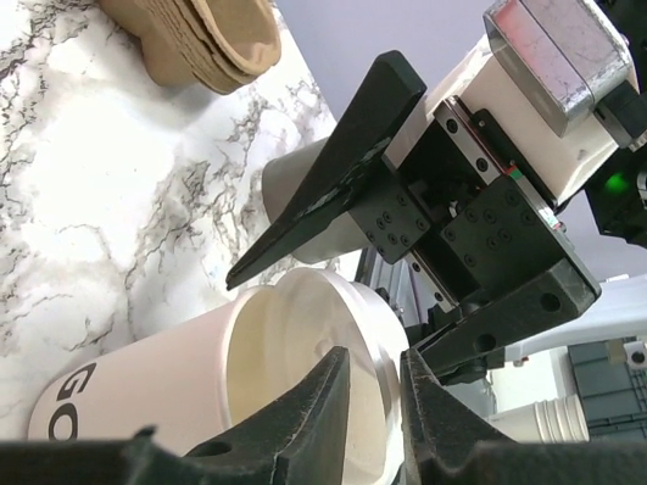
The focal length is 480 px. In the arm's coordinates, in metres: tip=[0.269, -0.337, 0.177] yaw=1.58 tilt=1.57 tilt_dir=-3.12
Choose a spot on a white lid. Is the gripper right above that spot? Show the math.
White lid: pixel (321, 311)
Going straight down, the gripper lands at: (39, 447)
Gap right in the image ≈ -0.002 m
Gap up in the image ≈ 0.024 m
Image right, in the arm's axes = (cos(yaw), sin(yaw)) = (cos(1.58), sin(1.58)) = (-0.009, 1.000)
Image up, in the arm's axes = (-sin(yaw), cos(yaw)) = (-1.000, -0.009)
Move = gap right × image right + gap up × image up = -0.002 × (-0.009, 1.000) + 0.024 × (-1.000, -0.009) = (-0.024, -0.002) m
Target = tip + move = (0.269, -0.337) + (-0.024, -0.002) = (0.245, -0.339) m
Length of the move = √((-0.024)² + (-0.002)²) = 0.024 m
Lined up (within 0.02 m)? 0.024 ≥ 0.02, so no
